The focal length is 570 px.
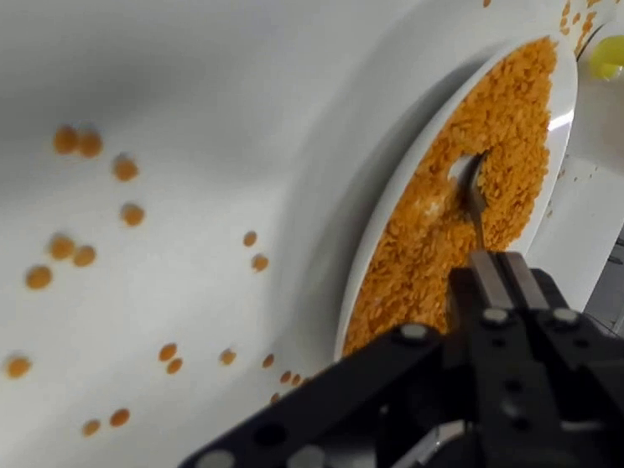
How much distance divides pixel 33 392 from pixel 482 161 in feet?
0.56

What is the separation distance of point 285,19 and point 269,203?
0.152ft

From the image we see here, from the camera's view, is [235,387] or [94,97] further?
[235,387]

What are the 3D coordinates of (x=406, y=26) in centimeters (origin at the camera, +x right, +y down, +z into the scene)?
(2.7, -6.0, 16.1)

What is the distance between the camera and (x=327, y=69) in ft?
0.47

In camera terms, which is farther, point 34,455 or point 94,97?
point 34,455

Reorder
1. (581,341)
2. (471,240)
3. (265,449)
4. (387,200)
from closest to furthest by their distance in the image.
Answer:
(265,449) < (581,341) < (387,200) < (471,240)

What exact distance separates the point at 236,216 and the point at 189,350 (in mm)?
38

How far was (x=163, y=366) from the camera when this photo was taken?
0.15m

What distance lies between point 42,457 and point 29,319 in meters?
0.04

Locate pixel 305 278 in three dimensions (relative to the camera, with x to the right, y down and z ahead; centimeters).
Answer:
(-0.1, 1.4, 18.1)

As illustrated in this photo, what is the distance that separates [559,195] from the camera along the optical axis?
15.75 inches

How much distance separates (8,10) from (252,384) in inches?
5.03

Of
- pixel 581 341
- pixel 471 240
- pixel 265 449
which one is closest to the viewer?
pixel 265 449

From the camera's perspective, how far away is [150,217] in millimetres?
124

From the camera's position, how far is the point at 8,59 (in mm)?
90

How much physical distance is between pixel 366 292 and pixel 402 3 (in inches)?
3.66

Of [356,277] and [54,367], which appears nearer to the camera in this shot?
[54,367]

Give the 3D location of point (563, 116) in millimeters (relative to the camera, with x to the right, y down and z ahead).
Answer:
(124, -58, 269)

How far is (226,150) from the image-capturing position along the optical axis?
13.1 cm

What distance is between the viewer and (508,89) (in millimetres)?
198

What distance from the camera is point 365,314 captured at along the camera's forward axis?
0.20 meters

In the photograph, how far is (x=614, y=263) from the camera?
2.36 metres
